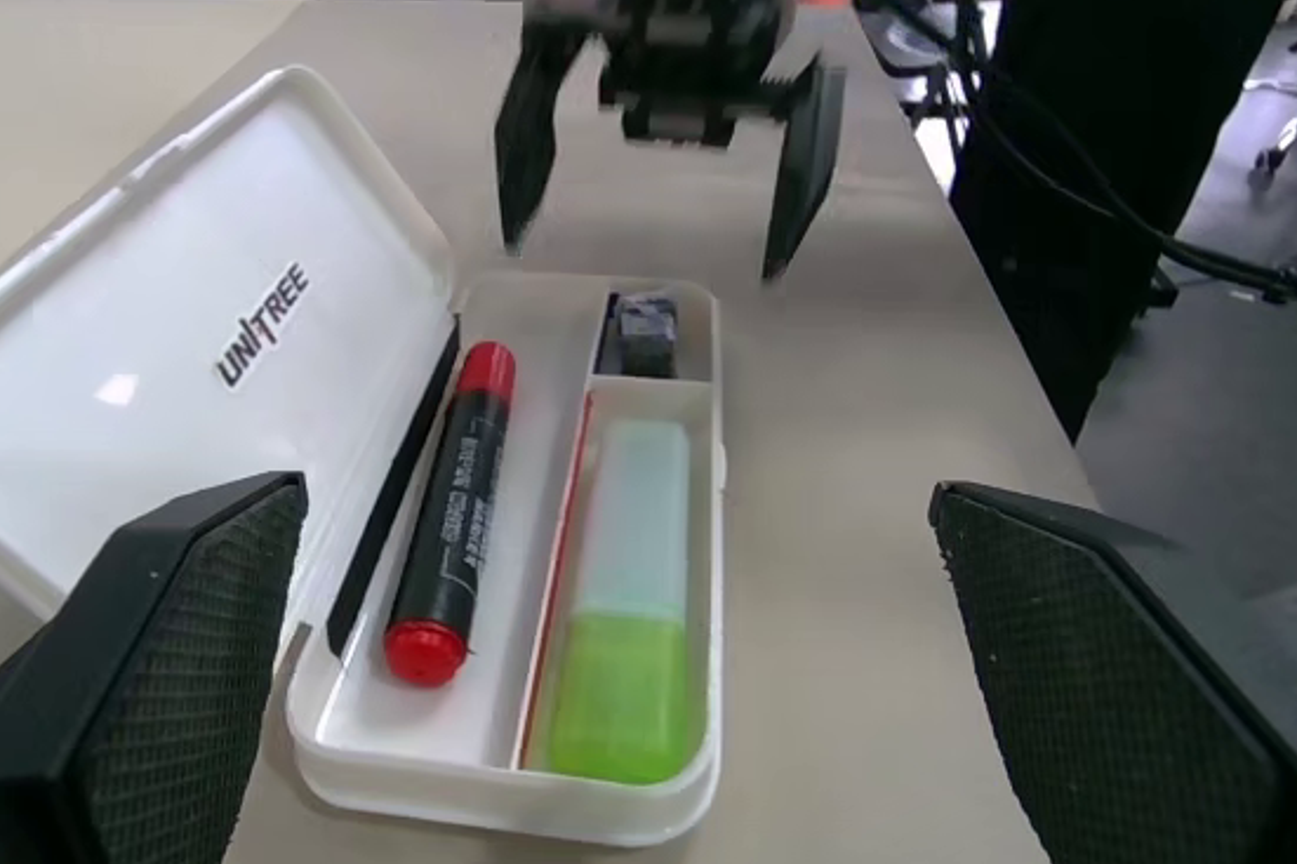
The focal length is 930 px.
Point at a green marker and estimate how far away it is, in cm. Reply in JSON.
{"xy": [620, 728], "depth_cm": 17.6}
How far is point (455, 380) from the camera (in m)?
0.281
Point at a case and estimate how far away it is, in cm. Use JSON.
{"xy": [260, 307], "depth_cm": 21.6}
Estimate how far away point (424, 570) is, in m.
0.208
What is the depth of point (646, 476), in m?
0.239
